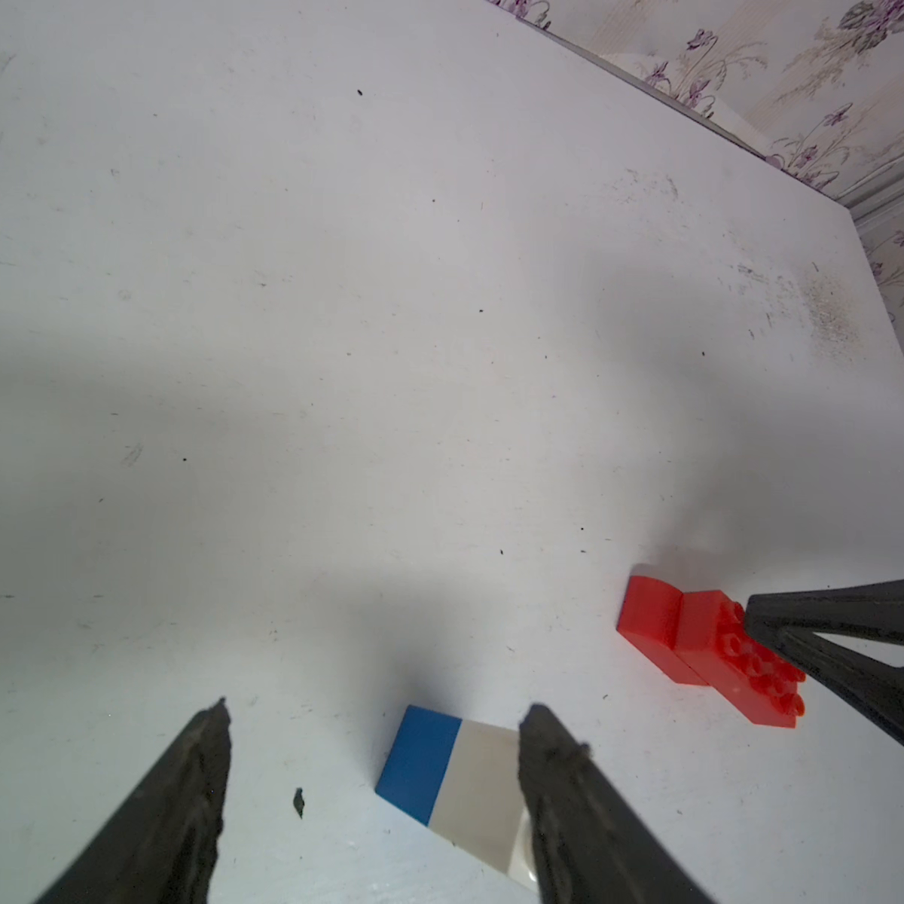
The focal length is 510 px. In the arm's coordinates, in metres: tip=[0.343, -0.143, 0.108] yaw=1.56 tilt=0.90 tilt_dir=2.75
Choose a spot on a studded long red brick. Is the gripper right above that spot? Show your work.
Studded long red brick: pixel (747, 667)
Spot straight below the gripper: (255, 688)
Error right in the image ≈ 0.216 m
Error up in the image ≈ 0.004 m
Image right, in the arm's axes = (cos(yaw), sin(yaw)) = (cos(1.56), sin(1.56)) = (0.011, 1.000)
Image up, in the arm's axes = (-sin(yaw), cos(yaw)) = (-1.000, 0.011)
Move = error right · image right + error up · image up = 0.216 · (0.011, 1.000) + 0.004 · (-1.000, 0.011) = (-0.002, 0.216) m
New position = tip + move = (0.343, -0.143) + (-0.002, 0.216) = (0.341, 0.073) m
Length of the move = √((-0.002)² + 0.216²) = 0.216 m
Lined up (within 0.02 m)? 0.216 ≥ 0.02, so no
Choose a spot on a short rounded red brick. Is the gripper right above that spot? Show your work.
Short rounded red brick: pixel (648, 627)
Spot straight below the gripper: (255, 688)
Error right in the image ≈ 0.196 m
Error up in the image ≈ 0.021 m
Image right, in the arm's axes = (cos(yaw), sin(yaw)) = (cos(1.56), sin(1.56)) = (0.011, 1.000)
Image up, in the arm's axes = (-sin(yaw), cos(yaw)) = (-1.000, 0.011)
Move = error right · image right + error up · image up = 0.196 · (0.011, 1.000) + 0.021 · (-1.000, 0.011) = (-0.019, 0.196) m
New position = tip + move = (0.343, -0.143) + (-0.019, 0.196) = (0.324, 0.053) m
Length of the move = √((-0.019)² + 0.196²) = 0.197 m
Lined up (within 0.02 m)? 0.197 ≥ 0.02, so no
